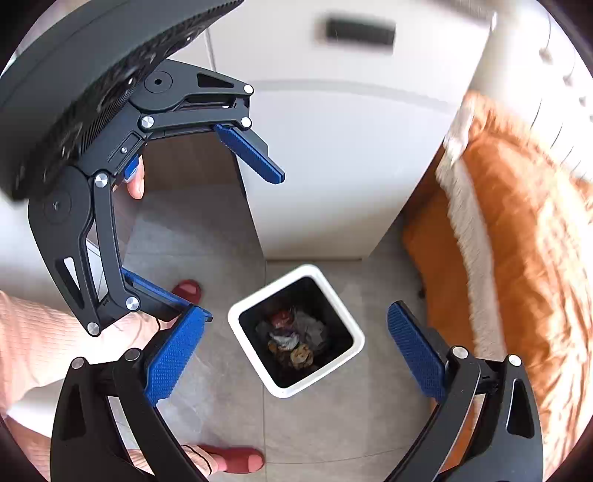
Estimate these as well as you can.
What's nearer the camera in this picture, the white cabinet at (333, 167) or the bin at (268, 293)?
the white cabinet
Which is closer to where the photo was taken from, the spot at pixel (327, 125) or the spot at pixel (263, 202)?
the spot at pixel (327, 125)
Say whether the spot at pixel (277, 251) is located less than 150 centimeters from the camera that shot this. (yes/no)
yes
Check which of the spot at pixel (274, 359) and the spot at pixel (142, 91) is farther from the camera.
the spot at pixel (274, 359)
